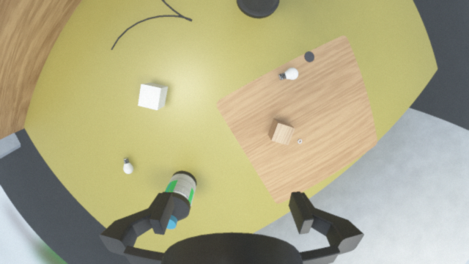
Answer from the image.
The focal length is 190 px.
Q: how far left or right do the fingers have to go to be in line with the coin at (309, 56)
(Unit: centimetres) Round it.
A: right: 17 cm
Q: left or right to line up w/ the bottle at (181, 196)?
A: left
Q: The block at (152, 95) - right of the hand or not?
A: no
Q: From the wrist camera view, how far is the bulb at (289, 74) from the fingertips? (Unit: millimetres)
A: about 310 mm
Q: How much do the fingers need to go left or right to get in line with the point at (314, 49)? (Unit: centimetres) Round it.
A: right: 19 cm
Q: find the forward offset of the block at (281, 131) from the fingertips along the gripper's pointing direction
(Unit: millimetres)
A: about 255 mm
